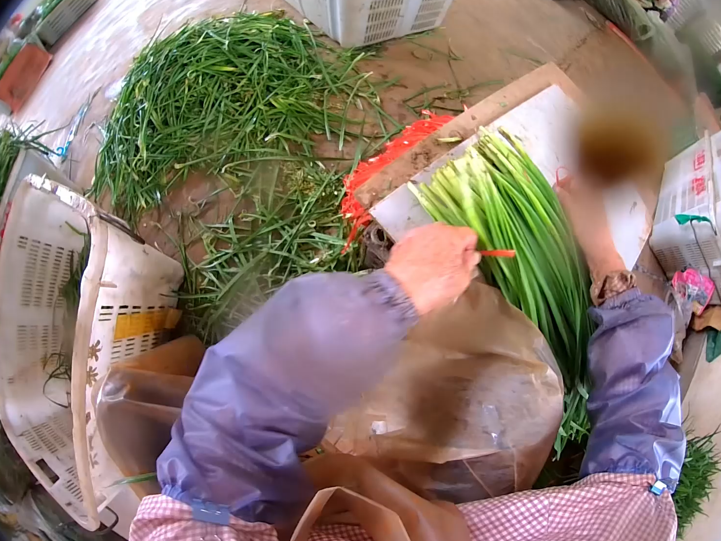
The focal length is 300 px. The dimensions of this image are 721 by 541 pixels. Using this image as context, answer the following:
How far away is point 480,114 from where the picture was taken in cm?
39.5

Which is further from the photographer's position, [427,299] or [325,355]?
[427,299]

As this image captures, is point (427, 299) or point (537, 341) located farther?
point (537, 341)

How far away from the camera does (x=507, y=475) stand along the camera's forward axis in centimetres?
22.3

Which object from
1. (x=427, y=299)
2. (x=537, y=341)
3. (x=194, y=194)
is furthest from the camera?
(x=194, y=194)

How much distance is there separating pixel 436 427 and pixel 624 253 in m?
0.441

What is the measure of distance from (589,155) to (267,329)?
22.66 inches

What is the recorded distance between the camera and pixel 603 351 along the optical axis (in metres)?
0.247

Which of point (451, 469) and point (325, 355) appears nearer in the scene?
point (325, 355)

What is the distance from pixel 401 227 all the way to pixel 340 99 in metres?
0.563

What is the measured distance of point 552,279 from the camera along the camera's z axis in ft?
0.979

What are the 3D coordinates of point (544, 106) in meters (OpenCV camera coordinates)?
(0.319, -0.297, 0.397)

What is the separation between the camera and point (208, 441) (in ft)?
0.595

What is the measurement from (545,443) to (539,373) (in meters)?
0.077

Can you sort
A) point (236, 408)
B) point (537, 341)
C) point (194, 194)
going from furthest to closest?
point (194, 194) → point (537, 341) → point (236, 408)

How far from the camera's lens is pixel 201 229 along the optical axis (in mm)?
666

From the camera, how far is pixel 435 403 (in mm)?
297

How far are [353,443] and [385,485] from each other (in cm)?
23.1

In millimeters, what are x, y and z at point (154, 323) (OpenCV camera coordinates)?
(-462, 111, 542)

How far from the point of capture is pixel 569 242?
0.282 m

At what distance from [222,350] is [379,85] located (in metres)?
0.823

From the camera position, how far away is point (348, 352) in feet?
0.691

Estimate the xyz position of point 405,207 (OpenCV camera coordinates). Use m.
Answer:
(0.054, -0.078, 0.360)
